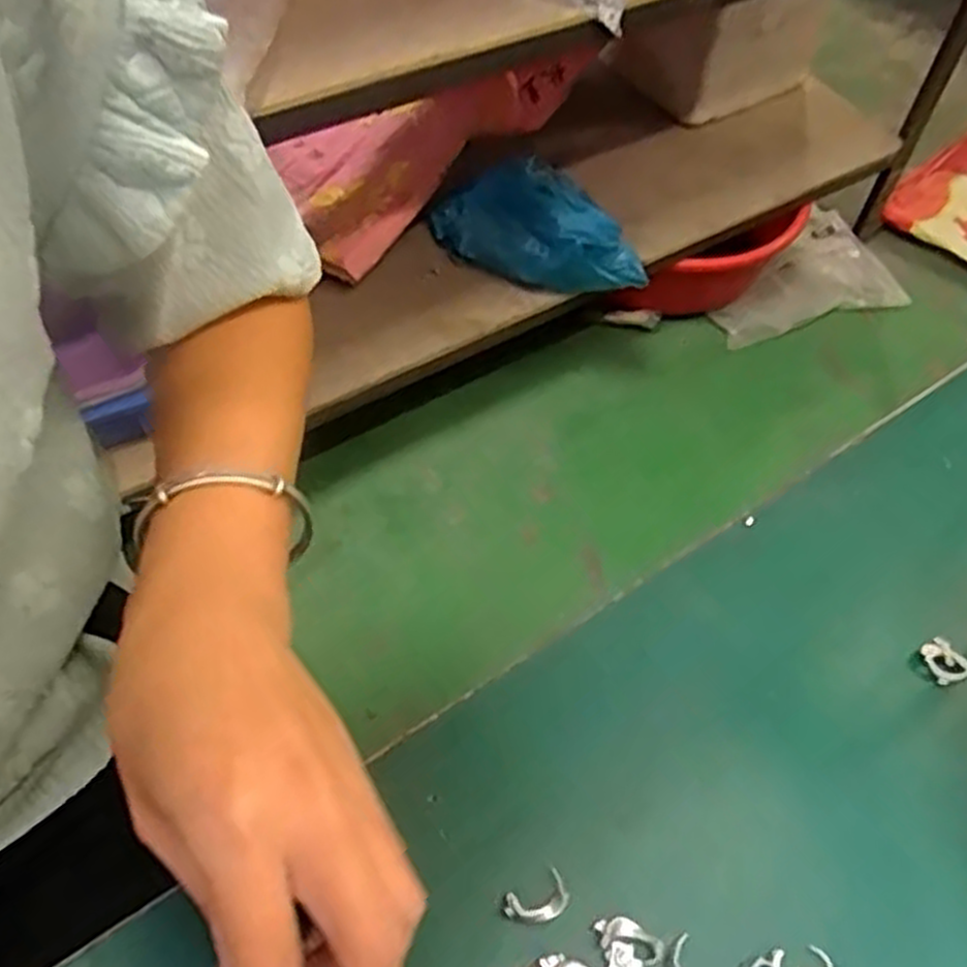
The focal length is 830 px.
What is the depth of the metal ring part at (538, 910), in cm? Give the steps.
Opposite edges: (503, 915), (563, 880)
Actual size ≈ 2.1 cm
Apparent size = √((563 - 503)² + (915 - 880)²) = 69 px
Distance from the camera = focal length · actual size / apparent size = 830 · 2.1 / 69 = 25.3 cm
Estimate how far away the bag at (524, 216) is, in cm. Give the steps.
Opposite edges: (460, 188), (640, 288)
Actual size ≈ 27.7 cm
Apparent size = √((640 - 460)² + (288 - 188)²) = 206 px
Distance from the camera = focal length · actual size / apparent size = 830 · 27.7 / 206 = 111.6 cm
